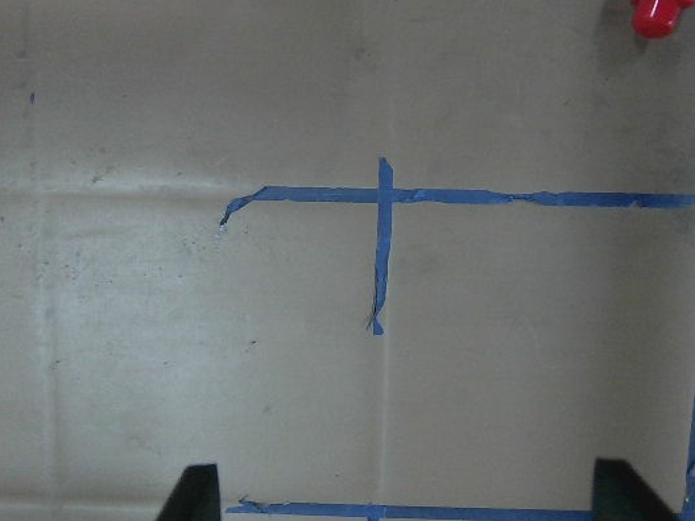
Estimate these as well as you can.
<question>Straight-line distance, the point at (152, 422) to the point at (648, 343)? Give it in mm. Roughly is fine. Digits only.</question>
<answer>373</answer>
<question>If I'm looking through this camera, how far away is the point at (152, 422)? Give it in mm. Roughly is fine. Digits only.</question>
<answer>467</answer>
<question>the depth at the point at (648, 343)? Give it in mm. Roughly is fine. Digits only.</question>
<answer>445</answer>
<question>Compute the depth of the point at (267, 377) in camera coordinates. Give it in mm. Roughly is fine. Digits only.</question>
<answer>459</answer>
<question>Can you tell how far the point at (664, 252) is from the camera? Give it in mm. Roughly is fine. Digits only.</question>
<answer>435</answer>
